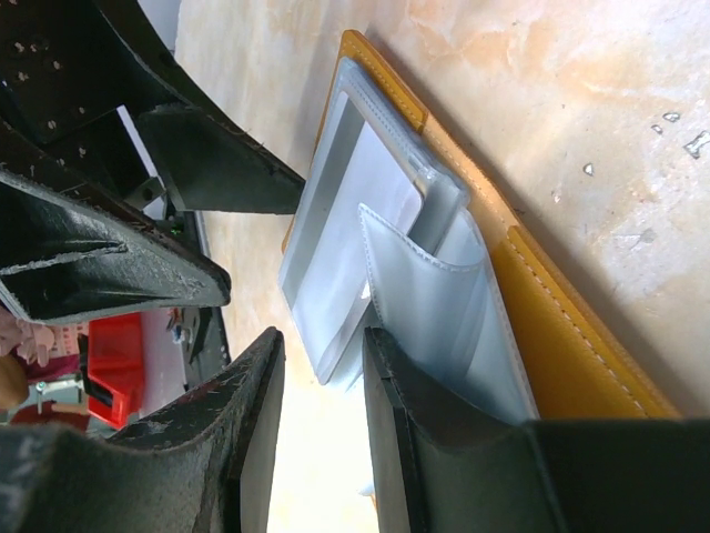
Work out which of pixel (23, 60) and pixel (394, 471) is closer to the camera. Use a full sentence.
Between pixel (23, 60) and pixel (394, 471), the one that comes first in depth is pixel (394, 471).
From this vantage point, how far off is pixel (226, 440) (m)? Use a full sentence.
Pixel (226, 440) lies at roughly 0.069m from the camera.
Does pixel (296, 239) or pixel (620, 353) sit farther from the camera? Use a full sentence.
Given pixel (296, 239) and pixel (620, 353), the farther one from the lens is pixel (296, 239).
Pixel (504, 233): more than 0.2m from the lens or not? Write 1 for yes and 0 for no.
0
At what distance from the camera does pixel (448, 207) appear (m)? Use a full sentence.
The picture puts pixel (448, 207) at a depth of 0.112m.
